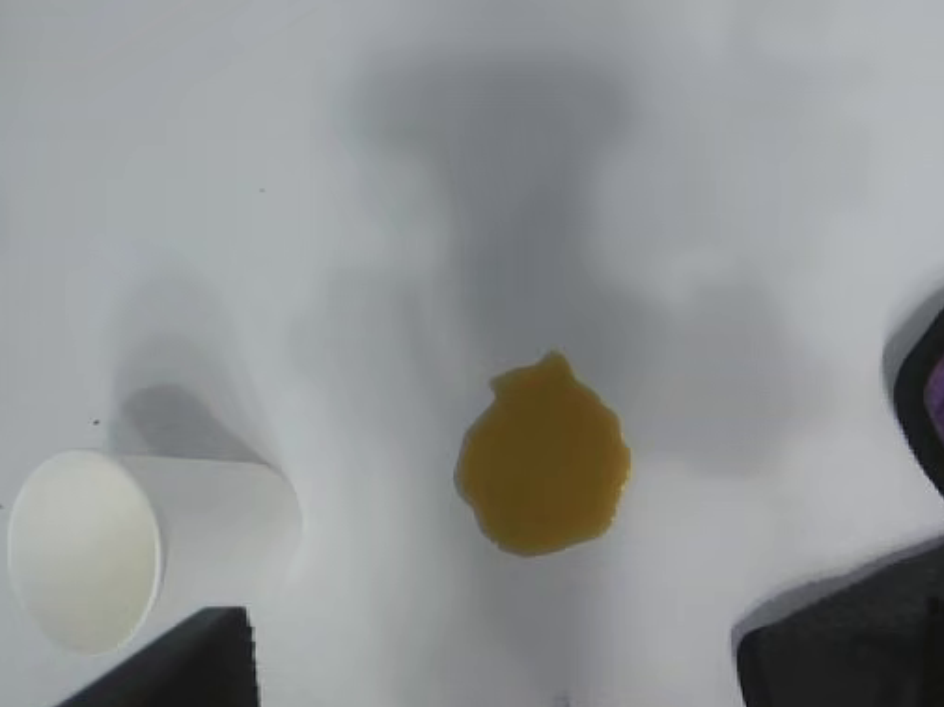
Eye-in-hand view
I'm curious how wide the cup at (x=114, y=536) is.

2.2 inches

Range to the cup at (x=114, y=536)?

14.0 inches

